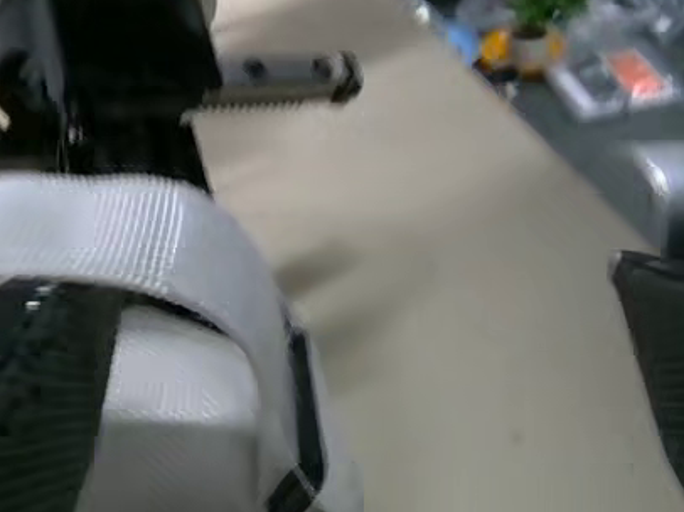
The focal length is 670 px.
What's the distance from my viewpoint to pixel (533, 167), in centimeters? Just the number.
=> 21.0
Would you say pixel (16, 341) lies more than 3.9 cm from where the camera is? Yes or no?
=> yes
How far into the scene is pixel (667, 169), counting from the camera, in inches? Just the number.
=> 14.5
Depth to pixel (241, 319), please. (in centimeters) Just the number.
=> 9.7
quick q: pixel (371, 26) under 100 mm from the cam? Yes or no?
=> no
